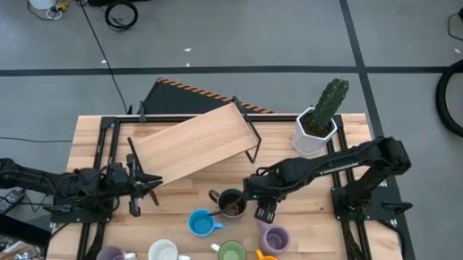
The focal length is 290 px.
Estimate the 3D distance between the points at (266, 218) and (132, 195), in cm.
38.8
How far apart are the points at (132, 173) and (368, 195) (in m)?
0.724
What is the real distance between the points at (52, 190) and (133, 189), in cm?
28.4
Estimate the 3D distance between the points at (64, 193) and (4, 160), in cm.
21.0
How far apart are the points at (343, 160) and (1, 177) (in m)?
0.895
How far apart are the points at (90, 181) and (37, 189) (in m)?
0.260
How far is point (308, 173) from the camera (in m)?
0.686
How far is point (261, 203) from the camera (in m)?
0.880
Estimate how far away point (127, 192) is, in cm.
81.3
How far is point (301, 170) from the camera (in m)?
0.692
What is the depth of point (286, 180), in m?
0.695
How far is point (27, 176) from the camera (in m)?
0.793
